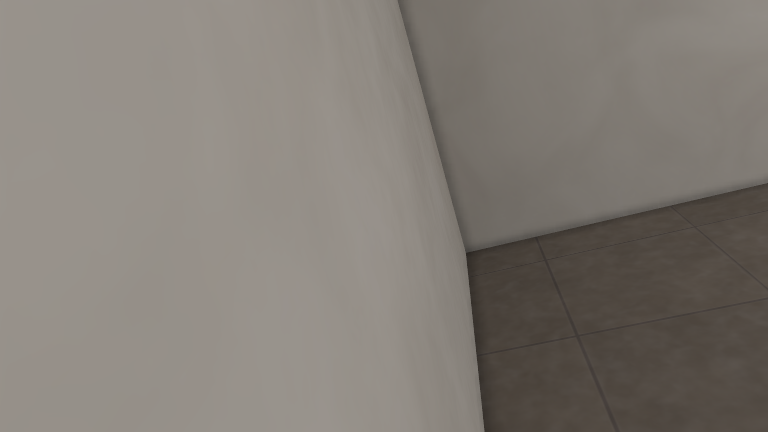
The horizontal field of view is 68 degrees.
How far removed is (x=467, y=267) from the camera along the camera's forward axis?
1.930 m

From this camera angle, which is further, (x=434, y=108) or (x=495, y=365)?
(x=434, y=108)

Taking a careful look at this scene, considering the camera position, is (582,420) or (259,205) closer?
(259,205)

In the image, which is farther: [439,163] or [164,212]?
[439,163]

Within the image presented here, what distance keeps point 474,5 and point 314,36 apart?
4.449 feet

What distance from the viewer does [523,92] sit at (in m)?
1.839

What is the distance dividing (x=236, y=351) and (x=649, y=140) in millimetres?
1877

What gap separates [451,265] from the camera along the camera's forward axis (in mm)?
1369

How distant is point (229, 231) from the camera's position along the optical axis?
0.271 meters

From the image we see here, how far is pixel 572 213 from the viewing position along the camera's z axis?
196.0 cm

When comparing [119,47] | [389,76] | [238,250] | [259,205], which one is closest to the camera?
[119,47]

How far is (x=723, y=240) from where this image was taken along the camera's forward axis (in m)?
1.610

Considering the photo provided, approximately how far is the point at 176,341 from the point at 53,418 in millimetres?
62

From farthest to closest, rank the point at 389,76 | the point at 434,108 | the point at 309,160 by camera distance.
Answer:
the point at 434,108 > the point at 389,76 > the point at 309,160

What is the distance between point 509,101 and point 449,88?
0.653 ft

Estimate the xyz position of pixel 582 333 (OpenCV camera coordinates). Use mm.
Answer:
(485, 287, 1396)

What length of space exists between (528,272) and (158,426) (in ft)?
5.479

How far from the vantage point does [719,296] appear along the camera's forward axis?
1374 mm

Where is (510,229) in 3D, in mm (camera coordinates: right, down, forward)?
(443, 47, 2001)

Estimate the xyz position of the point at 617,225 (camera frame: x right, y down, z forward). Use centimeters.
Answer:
(77.5, 3.2, 189.5)

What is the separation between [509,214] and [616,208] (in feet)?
1.172

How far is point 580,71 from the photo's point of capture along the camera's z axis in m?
1.802

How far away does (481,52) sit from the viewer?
1.810 metres
